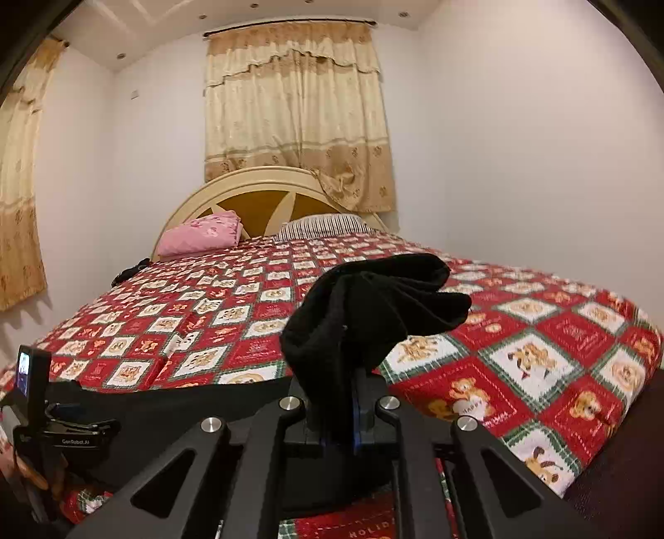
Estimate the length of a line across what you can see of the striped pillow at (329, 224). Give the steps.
Actual size ≈ 56.3 cm
Edges: (279, 230), (364, 221)
Size in the image = √((364 − 279)² + (230 − 221)²) = 85 px
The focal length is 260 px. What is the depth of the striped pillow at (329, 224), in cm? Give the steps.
Depth = focal length × actual size ÷ size in the image = 260 × 56.3 ÷ 85 = 172.2 cm
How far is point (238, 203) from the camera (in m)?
1.78
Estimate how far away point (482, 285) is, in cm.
47.3
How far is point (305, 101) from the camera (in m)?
1.66
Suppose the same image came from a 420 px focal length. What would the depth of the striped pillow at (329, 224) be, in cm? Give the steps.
Depth = focal length × actual size ÷ size in the image = 420 × 56.3 ÷ 85 = 278.2 cm
